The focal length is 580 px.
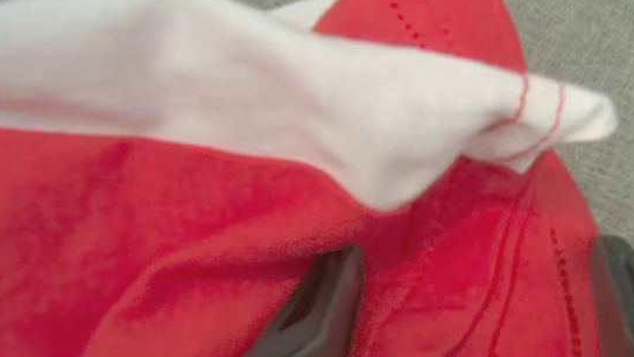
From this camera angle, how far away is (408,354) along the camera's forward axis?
0.09 meters

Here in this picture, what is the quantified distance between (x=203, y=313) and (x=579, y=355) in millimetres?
60

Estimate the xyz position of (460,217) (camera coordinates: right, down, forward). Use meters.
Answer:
(0.026, 0.007, 0.102)

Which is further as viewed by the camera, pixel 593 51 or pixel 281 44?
pixel 593 51

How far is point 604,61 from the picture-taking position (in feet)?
0.39

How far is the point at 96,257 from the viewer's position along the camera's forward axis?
0.10m

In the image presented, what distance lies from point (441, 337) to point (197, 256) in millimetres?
41

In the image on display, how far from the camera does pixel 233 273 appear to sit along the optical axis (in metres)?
0.10

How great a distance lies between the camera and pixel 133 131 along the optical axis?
107 mm

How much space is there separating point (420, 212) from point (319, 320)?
0.03m

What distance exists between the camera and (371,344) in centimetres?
9.2

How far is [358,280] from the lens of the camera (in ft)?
0.32

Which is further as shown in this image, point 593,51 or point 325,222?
point 593,51

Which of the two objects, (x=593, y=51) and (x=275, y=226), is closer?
(x=275, y=226)

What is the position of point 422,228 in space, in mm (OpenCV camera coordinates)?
(19, 9, 101)

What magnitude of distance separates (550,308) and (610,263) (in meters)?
0.01

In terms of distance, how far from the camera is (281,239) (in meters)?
0.10

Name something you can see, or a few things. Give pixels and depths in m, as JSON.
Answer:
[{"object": "hem", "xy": [513, 350], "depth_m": 0.088}]
